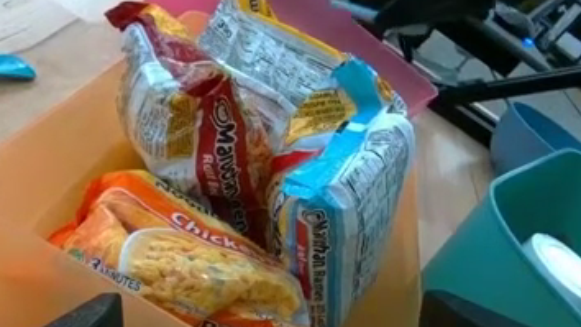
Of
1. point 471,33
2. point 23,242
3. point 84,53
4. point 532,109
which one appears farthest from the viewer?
point 471,33

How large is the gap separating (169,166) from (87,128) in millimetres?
42

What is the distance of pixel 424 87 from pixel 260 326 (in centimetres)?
40.3

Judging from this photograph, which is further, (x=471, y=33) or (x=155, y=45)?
(x=471, y=33)

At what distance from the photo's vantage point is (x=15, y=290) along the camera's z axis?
17.3 centimetres

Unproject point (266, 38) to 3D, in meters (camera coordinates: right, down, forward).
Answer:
(-0.017, -0.078, 0.348)

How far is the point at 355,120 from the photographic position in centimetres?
26.1

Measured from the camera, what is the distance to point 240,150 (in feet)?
0.829

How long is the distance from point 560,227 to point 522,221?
45 millimetres

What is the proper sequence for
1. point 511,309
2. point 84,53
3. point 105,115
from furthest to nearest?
point 84,53, point 105,115, point 511,309

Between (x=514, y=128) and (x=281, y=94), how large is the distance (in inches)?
17.08

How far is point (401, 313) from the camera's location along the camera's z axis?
0.837 feet

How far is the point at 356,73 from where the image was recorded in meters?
0.270

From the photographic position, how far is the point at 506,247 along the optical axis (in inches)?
8.96

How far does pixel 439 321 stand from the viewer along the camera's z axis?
0.101 m

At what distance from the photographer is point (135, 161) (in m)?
0.288

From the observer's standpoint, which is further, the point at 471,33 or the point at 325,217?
the point at 471,33

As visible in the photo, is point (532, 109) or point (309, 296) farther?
point (532, 109)

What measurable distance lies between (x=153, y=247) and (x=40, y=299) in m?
0.047

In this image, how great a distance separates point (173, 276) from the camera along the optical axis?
20.1 cm

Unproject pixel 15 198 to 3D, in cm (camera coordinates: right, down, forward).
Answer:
(-10.5, 1.3, 19.1)

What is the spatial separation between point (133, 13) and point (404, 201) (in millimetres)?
176

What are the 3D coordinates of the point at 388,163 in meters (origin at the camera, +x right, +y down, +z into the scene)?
(0.040, 0.001, 0.232)
